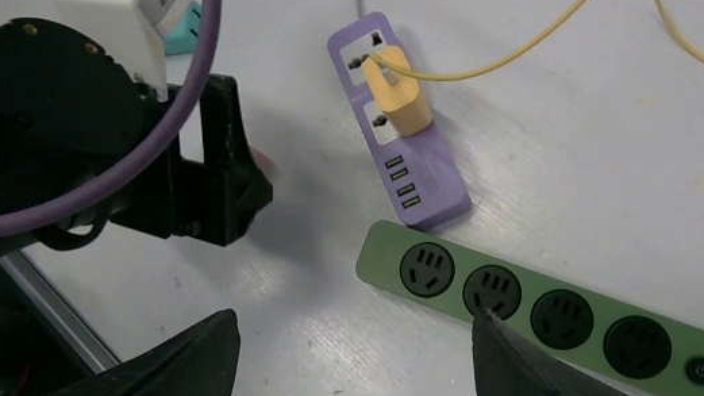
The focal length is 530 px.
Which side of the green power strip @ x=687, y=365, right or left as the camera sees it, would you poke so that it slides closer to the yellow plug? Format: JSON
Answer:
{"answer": "right"}
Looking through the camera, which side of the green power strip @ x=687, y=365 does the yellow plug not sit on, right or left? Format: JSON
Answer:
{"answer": "right"}
